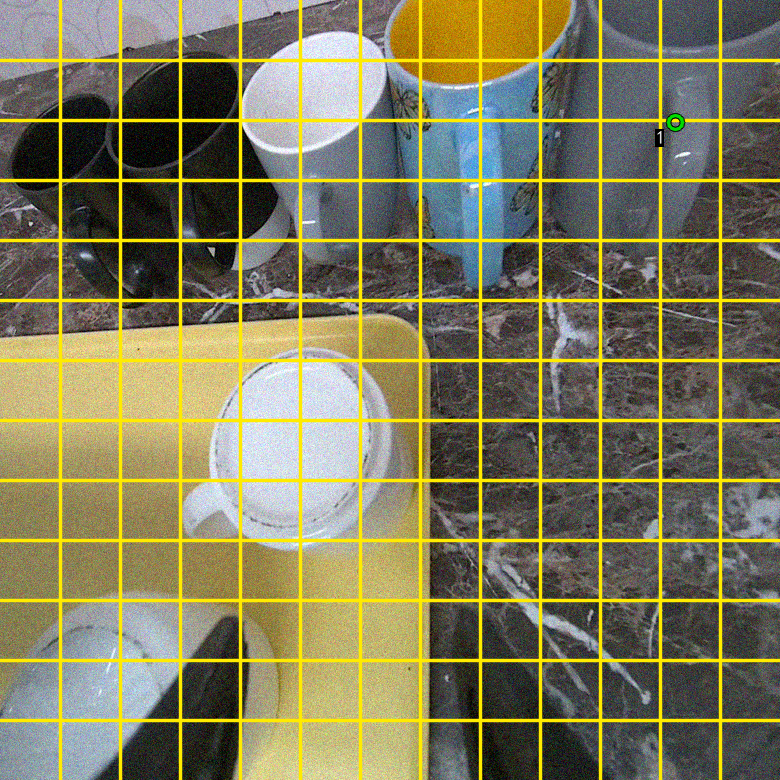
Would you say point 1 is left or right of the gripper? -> right
